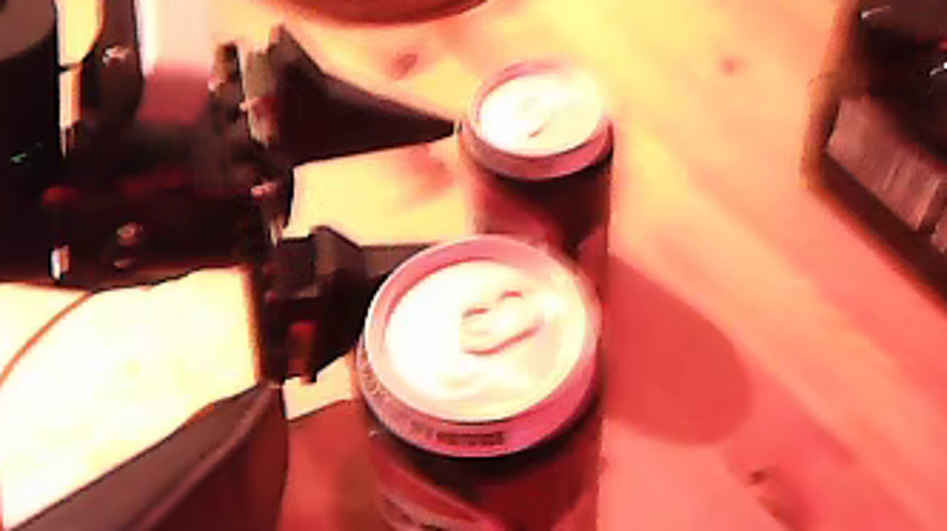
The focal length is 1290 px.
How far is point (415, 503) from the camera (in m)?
0.33
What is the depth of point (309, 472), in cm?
53.9
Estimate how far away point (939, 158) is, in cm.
56.1
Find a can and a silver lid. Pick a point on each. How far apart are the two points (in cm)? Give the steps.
Can: at (534, 135), depth ≈ 51.7 cm
Silver lid: at (477, 341), depth ≈ 32.2 cm
Gap in the image plane ≈ 5.4 cm
Depth gap = 51.7 − 32.2 = 19.5 cm
Distance = √(gap in the image plane² + depth gap²) = √(5.4² + 19.5²) = 20.2 cm
